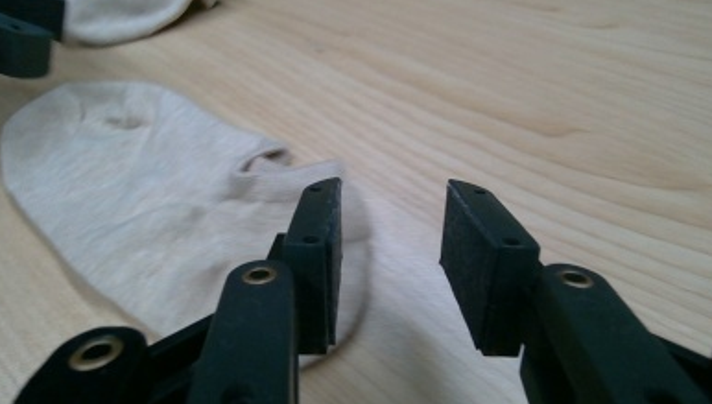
Q1. Looking at this photo, what's the depth of the surface at [480, 24]?
A1. 0.230 meters

Q2. Which one is closer to the lens, the surface at [231, 35] or the surface at [251, 163], in this image?
A2. The surface at [251, 163]

Q3. Please give distance of the surface at [449, 382] from the surface at [596, 294].
A3. 0.065 meters

Q4. please estimate depth for the surface at [178, 28]
A4. 0.244 meters

